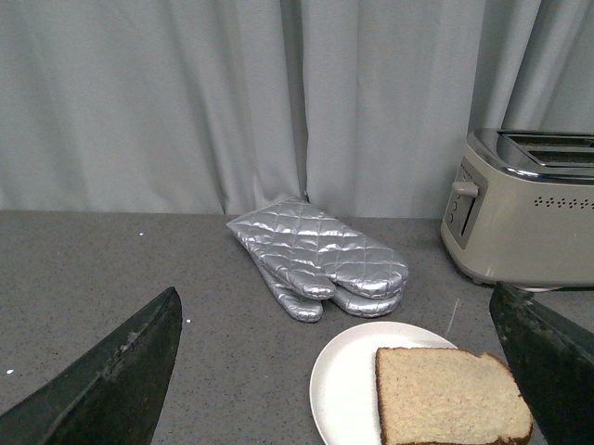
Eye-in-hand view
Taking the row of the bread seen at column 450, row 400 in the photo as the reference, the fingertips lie above it.
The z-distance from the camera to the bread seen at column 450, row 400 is 0.36 meters.
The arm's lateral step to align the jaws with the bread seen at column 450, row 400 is 0.14 meters to the right.
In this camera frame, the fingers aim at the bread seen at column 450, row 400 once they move down.
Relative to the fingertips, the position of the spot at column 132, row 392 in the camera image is lower.
